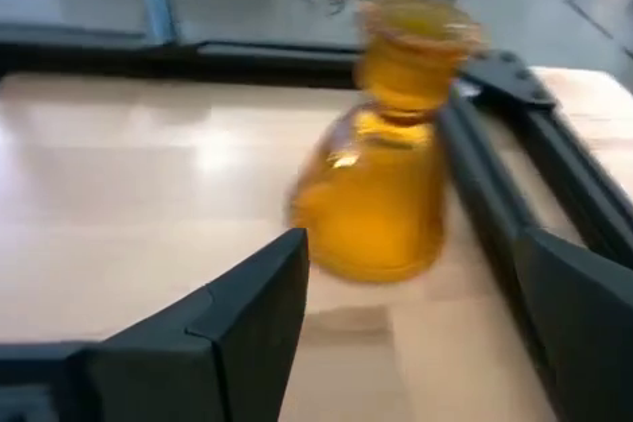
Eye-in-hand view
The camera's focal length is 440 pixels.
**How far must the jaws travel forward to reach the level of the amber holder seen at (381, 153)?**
4.9 centimetres

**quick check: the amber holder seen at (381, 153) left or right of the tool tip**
left

